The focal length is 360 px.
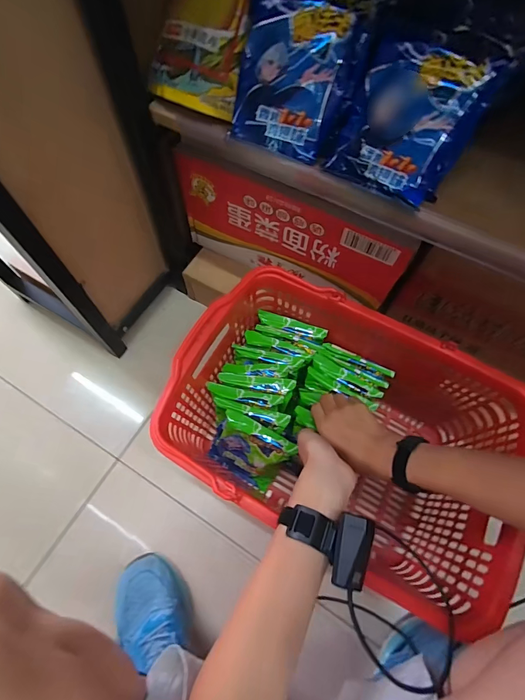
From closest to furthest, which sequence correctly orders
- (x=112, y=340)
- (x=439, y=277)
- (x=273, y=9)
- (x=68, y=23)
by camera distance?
(x=273, y=9), (x=68, y=23), (x=439, y=277), (x=112, y=340)

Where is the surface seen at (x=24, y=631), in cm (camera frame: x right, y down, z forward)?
(-16.4, 19.3, 24.6)

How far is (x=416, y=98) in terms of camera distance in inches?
14.42

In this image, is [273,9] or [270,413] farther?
[270,413]

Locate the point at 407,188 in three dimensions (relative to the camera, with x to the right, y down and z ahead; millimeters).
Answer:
(162, -181, 396)

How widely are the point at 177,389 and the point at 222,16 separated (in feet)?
1.519

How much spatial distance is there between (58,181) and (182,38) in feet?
0.771

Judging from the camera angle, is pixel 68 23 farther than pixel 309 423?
No

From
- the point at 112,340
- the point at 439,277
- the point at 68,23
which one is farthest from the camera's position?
the point at 112,340

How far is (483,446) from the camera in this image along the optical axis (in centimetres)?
57.9

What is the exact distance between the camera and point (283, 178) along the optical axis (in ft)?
1.579

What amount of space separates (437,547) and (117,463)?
565mm

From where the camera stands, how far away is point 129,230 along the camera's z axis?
2.039 ft

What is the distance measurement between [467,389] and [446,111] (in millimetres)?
411

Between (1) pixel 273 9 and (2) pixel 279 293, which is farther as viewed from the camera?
(2) pixel 279 293

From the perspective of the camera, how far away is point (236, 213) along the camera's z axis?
0.632m

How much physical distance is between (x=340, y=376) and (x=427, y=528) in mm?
288

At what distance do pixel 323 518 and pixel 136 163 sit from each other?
0.554 m

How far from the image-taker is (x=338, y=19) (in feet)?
1.155

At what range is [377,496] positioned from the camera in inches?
26.46

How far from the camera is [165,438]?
49.7 cm

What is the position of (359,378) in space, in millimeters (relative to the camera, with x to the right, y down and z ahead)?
(167, 49, 623)

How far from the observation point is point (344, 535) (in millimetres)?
382
